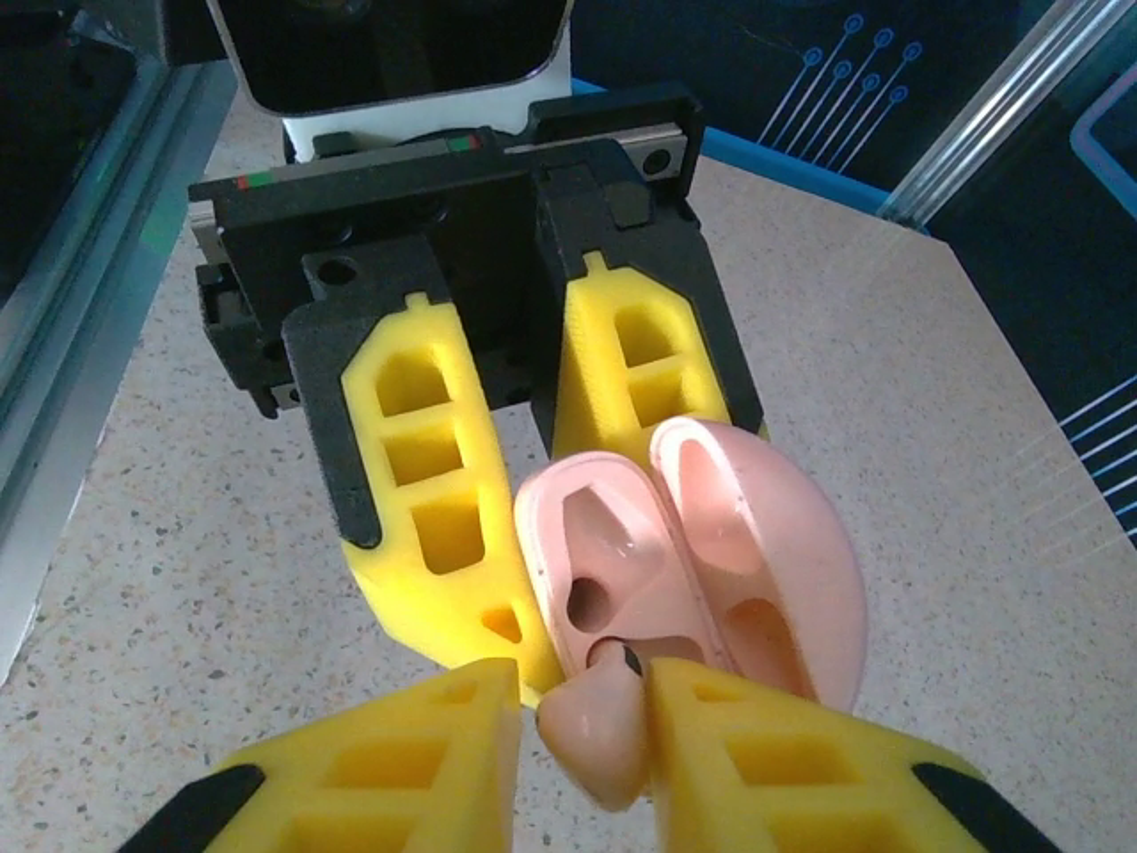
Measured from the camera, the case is 0.099 m away.
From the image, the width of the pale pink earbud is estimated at 0.013 m.
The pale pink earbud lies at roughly 0.080 m from the camera.
